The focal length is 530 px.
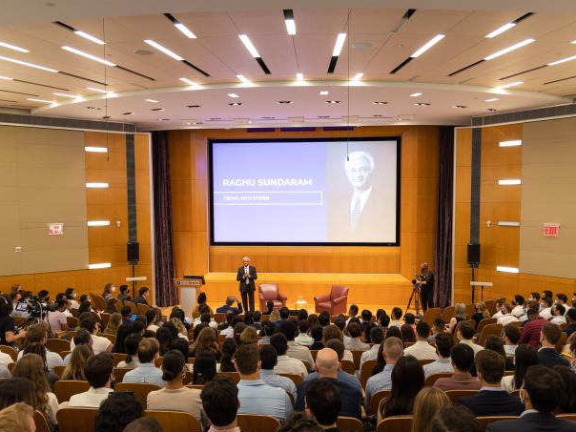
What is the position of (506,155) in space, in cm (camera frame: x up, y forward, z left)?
(158, 1392, -578)

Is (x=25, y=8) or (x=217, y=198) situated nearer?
(x=25, y=8)

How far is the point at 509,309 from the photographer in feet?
33.6

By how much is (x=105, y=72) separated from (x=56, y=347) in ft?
16.5

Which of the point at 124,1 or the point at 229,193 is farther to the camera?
the point at 229,193

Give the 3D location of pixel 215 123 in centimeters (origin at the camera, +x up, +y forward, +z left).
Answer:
(263, 1523, 207)

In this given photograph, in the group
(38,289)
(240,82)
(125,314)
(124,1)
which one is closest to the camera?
(124,1)

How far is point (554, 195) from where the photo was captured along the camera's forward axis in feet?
42.1

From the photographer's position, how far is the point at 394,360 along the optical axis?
4750mm

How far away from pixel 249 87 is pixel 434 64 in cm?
359

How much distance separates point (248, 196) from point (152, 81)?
252 inches

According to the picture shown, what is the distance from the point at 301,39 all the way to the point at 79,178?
922 cm

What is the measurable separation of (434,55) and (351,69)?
5.13 feet

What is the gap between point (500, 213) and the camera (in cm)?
1410

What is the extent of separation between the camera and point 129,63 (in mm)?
8899

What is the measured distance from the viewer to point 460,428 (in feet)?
6.83

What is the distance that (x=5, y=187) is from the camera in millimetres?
13233

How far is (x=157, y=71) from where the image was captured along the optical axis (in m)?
9.43

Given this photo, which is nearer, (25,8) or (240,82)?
(25,8)

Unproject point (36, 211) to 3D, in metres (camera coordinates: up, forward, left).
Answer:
(0.12, 13.75, 6.44)

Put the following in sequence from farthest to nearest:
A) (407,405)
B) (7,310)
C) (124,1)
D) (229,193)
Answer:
(229,193) → (7,310) → (124,1) → (407,405)

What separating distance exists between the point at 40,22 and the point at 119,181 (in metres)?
9.30

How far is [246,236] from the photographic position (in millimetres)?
16393
